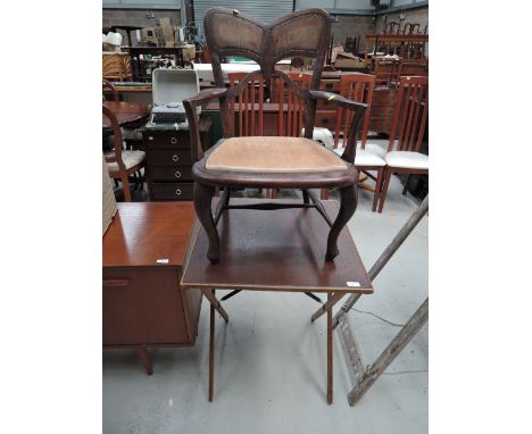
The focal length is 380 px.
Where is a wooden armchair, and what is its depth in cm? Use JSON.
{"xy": [269, 149], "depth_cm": 130.3}
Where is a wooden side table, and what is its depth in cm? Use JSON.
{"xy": [276, 263], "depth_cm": 122.5}
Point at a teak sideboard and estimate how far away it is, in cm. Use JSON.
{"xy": [148, 277], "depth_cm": 133.4}
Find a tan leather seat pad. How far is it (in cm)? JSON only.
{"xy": [273, 156], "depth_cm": 123.0}
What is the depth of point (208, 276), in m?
1.17
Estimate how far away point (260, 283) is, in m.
1.14
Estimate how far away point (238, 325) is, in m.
1.83
